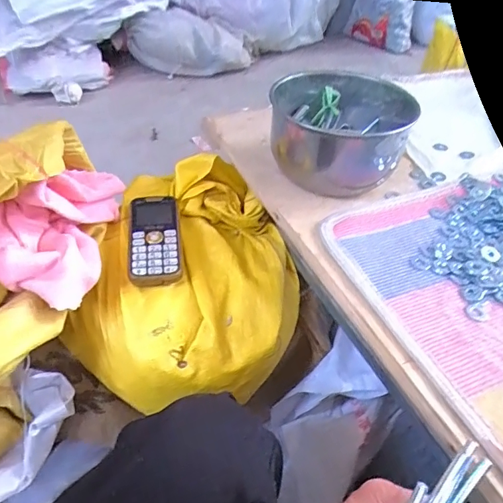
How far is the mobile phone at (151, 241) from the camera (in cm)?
52.1
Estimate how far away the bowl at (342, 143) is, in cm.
54.3
